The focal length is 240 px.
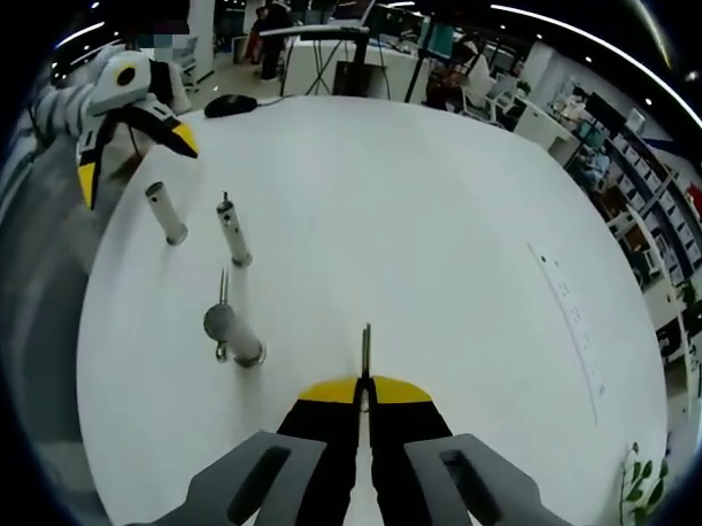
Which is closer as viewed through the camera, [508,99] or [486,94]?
[486,94]

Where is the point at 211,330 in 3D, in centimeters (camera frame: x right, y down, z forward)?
(-6.8, 3.2, 10.3)

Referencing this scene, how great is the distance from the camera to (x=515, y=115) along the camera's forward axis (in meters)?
2.237

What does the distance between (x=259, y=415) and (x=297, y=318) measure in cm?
7.9

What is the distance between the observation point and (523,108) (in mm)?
2086

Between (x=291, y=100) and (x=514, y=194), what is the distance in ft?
1.558

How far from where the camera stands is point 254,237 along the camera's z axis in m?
0.217

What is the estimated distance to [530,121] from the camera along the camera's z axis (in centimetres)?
201.7

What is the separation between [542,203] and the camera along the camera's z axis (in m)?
0.365

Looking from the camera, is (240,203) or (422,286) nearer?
(422,286)

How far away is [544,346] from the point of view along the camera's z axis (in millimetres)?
193

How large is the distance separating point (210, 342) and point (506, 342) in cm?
25.8

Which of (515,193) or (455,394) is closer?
(455,394)

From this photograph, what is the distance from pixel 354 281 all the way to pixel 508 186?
356 millimetres

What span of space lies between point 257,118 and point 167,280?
1.081 ft

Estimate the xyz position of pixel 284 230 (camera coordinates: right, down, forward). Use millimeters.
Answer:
(-64, -31, 226)

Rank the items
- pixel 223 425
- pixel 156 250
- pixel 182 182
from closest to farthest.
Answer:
pixel 223 425
pixel 156 250
pixel 182 182

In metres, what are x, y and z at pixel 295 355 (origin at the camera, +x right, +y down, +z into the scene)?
(-0.040, 0.066, 0.164)

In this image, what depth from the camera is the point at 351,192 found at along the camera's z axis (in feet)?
0.886

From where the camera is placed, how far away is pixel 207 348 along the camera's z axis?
15.4cm

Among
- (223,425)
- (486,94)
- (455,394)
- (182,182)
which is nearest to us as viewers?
(223,425)

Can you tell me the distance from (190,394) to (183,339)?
0.044 m

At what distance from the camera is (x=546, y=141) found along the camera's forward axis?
2061 millimetres
